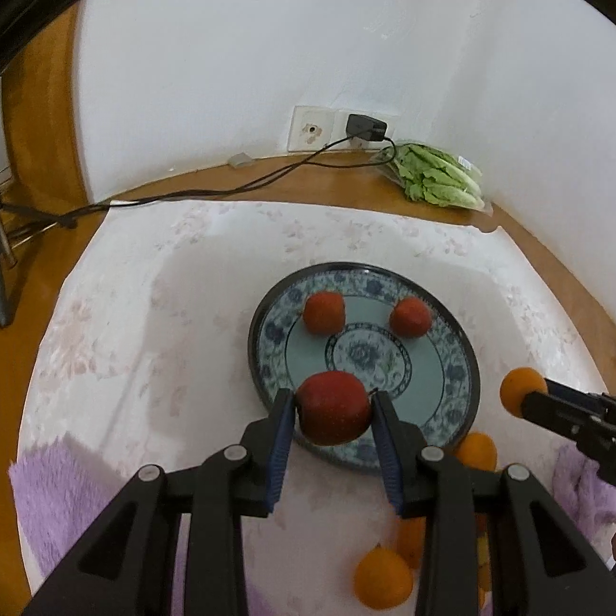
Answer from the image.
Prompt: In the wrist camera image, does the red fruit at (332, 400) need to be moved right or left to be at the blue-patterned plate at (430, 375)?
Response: right

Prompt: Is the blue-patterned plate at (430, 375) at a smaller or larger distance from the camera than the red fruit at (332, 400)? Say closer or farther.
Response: farther

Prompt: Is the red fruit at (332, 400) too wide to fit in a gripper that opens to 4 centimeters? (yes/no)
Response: no

